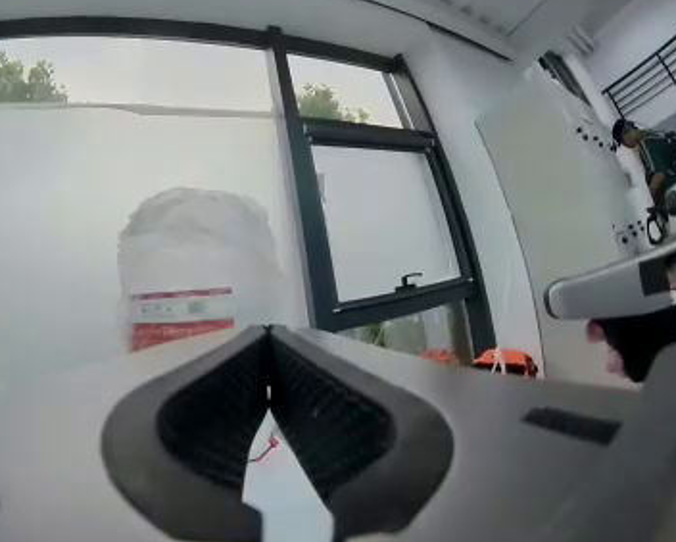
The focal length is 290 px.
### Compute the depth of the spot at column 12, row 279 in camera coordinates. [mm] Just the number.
619

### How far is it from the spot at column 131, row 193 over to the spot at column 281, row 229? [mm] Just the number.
606

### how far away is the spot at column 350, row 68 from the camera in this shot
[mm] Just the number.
1554

